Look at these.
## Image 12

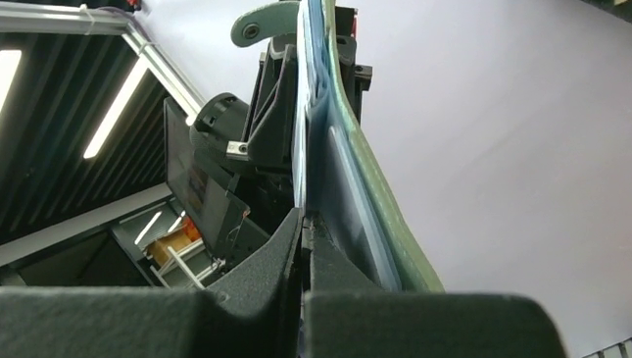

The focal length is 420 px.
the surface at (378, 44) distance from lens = 60.6 cm
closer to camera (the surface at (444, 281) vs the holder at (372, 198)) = The holder at (372, 198)
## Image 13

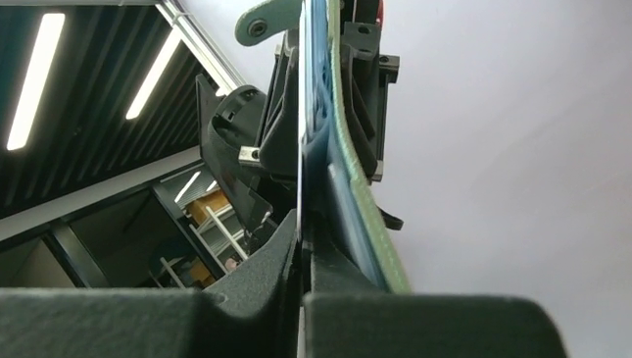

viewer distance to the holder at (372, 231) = 9.7 cm
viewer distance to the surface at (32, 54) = 245.0 cm
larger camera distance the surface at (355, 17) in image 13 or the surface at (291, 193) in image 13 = The surface at (291, 193) in image 13
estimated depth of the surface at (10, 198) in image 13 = 358.8 cm
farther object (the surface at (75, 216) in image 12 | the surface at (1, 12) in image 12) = The surface at (75, 216) in image 12
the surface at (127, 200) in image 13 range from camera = 449.8 cm
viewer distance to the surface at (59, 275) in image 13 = 399.6 cm
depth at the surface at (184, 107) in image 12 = 76.7 cm
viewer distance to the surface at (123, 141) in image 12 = 392.9 cm
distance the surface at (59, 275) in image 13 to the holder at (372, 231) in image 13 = 467.4 cm
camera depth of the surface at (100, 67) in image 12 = 304.1 cm
